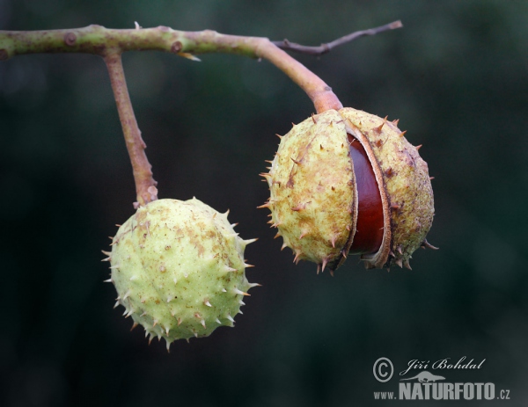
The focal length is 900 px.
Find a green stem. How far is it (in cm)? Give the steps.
Pixel: (131, 130)
Opposite edges: (110, 53), (149, 200)
Size in the image = √((149 − 110)² + (200 − 53)²) = 152 px
Actual size ≈ 5.4 cm
Distance = focal length × actual size ÷ size in the image = 900 × 5.4 ÷ 152 = 32.0 cm
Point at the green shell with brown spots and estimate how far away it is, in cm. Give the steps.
Pixel: (179, 269)
Opposite edges: (145, 206), (212, 330)
Size in the image = √((212 − 145)² + (330 − 206)²) = 141 px
Actual size ≈ 4.7 cm
Distance = focal length × actual size ÷ size in the image = 900 × 4.7 ÷ 141 = 30.0 cm
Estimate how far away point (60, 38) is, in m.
0.300
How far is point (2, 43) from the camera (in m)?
0.295
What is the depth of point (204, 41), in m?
0.318
